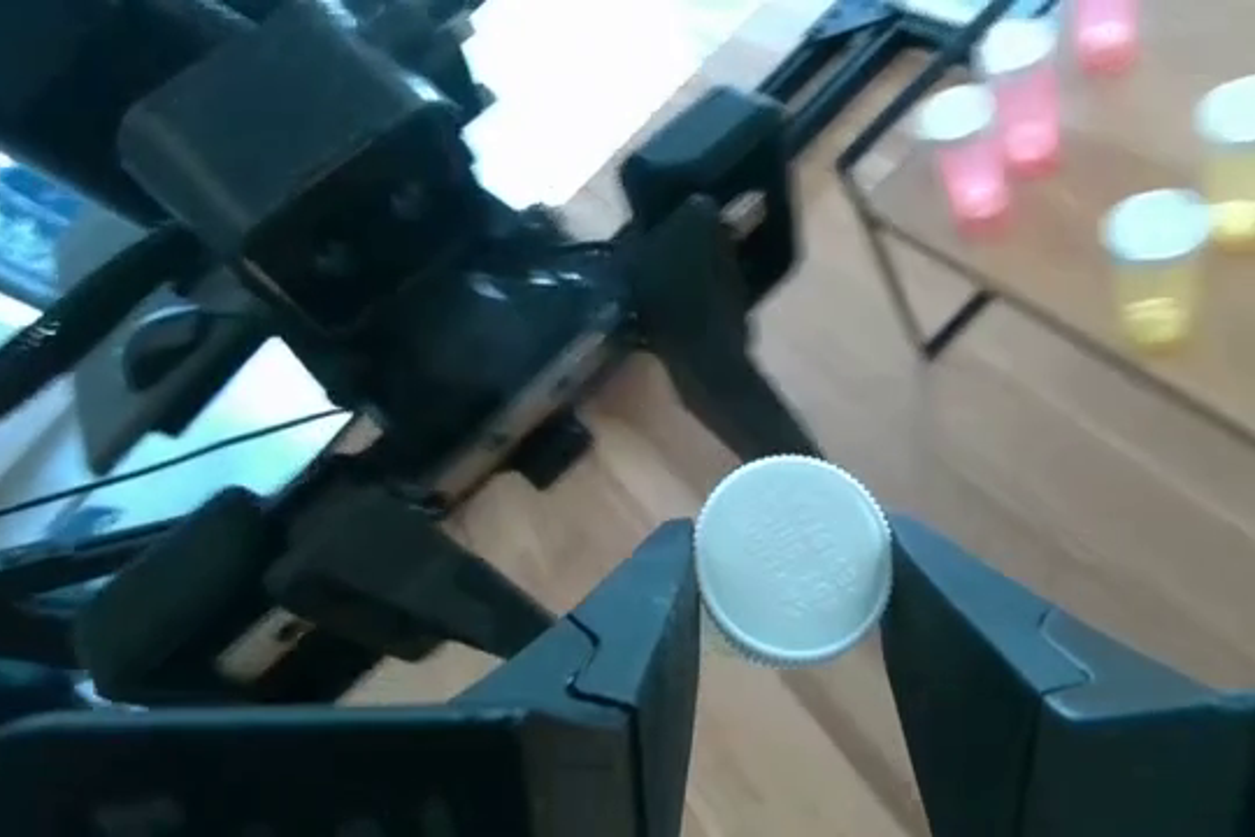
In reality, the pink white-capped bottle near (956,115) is 2.5 cm wide.
